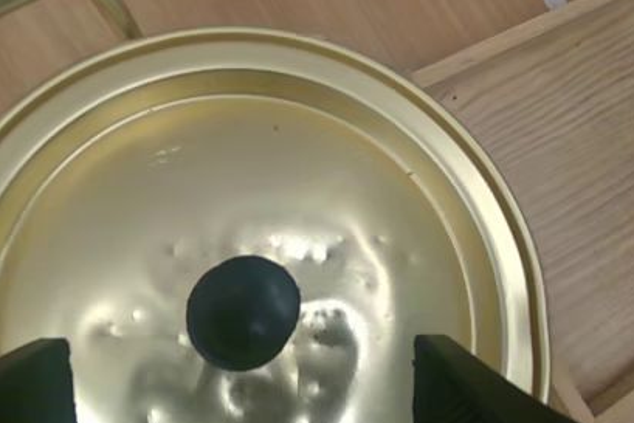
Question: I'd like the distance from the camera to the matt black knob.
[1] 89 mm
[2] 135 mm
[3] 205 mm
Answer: 2

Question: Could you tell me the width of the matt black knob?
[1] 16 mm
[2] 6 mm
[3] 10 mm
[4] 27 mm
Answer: 4

